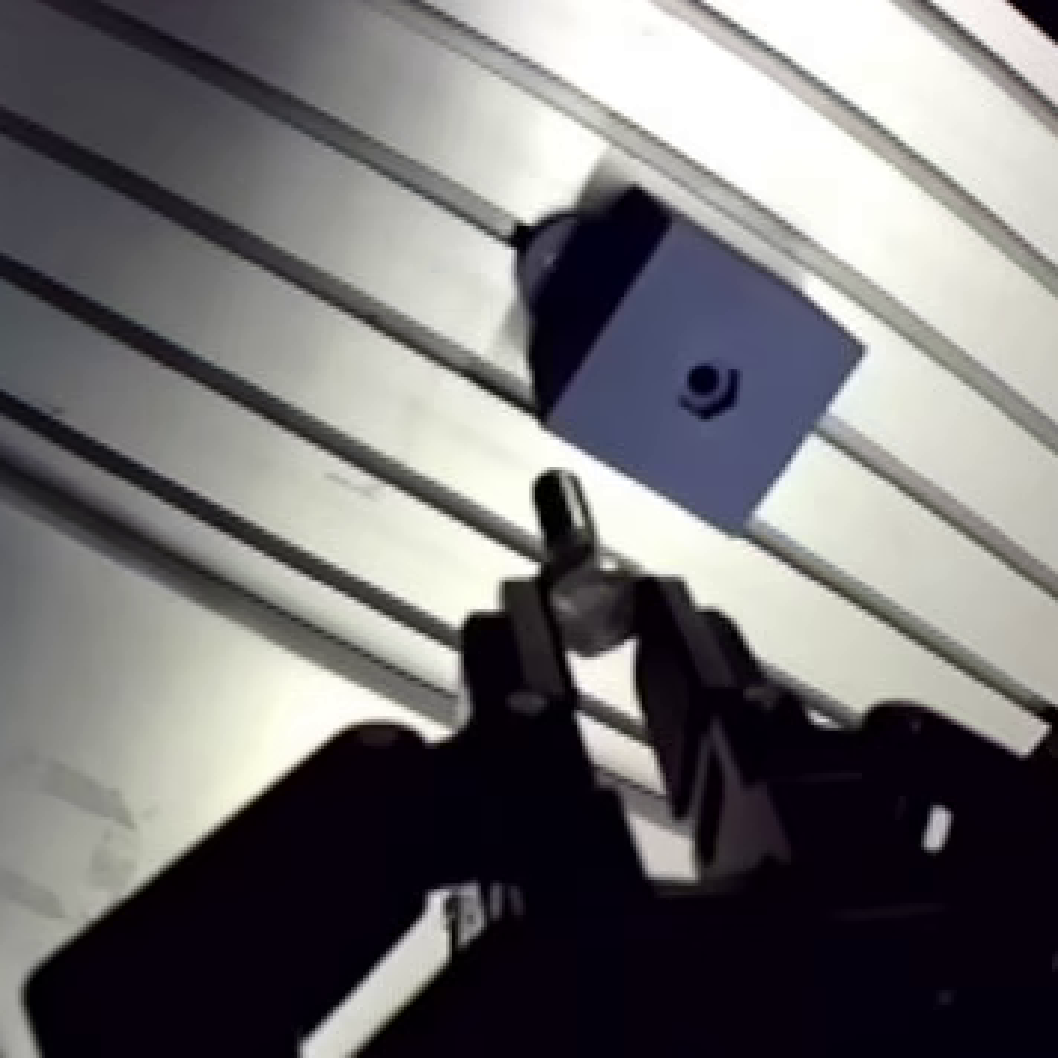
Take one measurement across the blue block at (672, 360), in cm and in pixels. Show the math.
True size ≈ 7.4 cm
Opposite edges: (609, 461), (739, 255)
Size in pixels = √((739 − 609)² + (461 − 255)²) = 244 px
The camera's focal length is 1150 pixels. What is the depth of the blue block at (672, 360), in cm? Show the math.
Distance = focal length × true size ÷ size in pixels = 1150 × 7.4 ÷ 244 = 34.9 cm
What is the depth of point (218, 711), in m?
0.46
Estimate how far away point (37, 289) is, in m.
0.41
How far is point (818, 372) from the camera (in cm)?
32.9
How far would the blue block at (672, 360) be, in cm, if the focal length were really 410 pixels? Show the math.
Distance = focal length × true size ÷ size in pixels = 410 × 7.4 ÷ 244 = 12.4 cm
